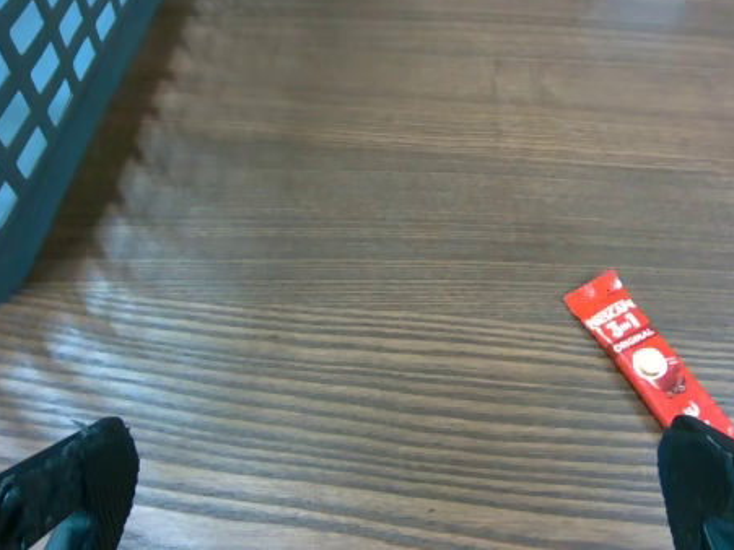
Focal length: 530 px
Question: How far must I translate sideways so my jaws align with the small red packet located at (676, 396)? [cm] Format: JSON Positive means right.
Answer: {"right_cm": 13.7}

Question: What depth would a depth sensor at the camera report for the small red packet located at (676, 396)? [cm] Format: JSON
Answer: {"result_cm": 26.0}

